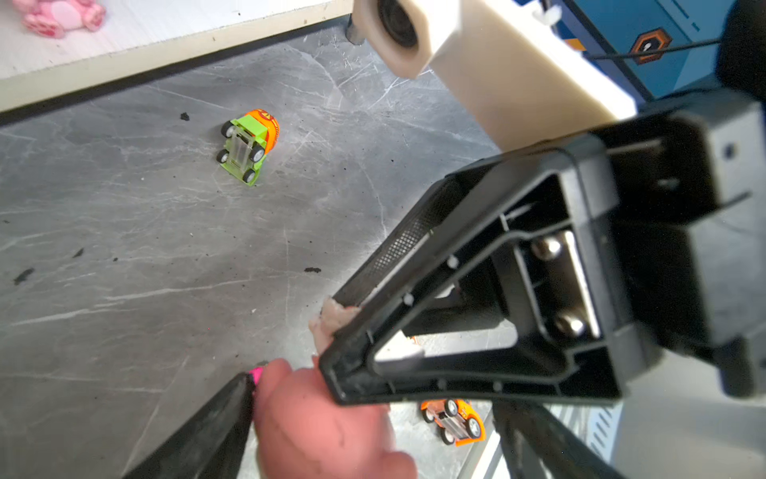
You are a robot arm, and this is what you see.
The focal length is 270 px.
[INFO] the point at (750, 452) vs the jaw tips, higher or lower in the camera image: Lower
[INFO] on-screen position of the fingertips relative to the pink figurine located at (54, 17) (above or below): Below
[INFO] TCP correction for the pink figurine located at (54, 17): Left: 16 cm, then up: 12 cm
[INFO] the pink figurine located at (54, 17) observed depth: 14 cm
